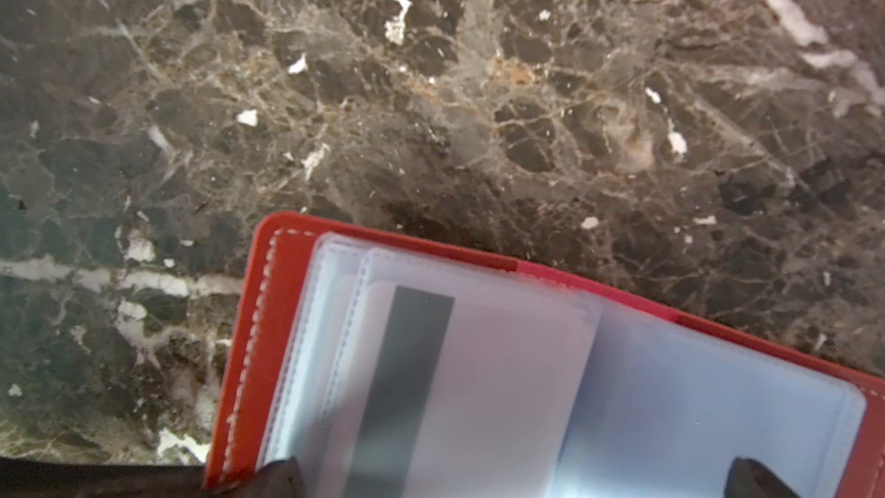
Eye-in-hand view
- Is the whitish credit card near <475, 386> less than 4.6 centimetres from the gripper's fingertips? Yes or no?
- Yes
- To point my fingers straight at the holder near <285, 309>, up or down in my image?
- It's up.
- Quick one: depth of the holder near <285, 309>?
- 9.3 centimetres, roughly.
